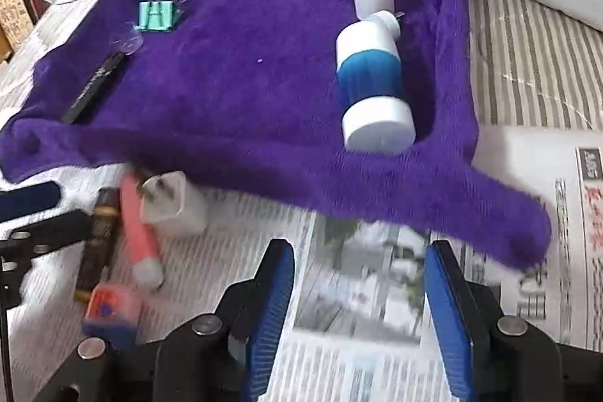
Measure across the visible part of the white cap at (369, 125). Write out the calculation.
Real size ≈ 3.4 cm
Edges: (343, 125), (413, 125)
Size in the image = 413 − 343 = 70 px
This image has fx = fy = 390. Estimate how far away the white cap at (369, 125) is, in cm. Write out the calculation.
Depth = focal length × real size / size in the image = 390 × 3.4 / 70 = 18.9 cm
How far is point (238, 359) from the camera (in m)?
0.070
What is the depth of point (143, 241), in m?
0.191
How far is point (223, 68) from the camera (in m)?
0.265
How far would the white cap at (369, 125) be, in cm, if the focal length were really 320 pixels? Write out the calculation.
Depth = focal length × real size / size in the image = 320 × 3.4 / 70 = 15.5 cm
